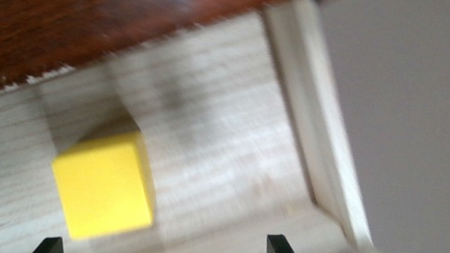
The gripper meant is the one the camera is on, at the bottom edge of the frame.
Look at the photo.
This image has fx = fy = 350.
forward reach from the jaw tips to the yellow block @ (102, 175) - 3.5 centimeters.
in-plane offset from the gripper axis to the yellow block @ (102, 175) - 3.8 centimeters left, 2.3 centimeters up.
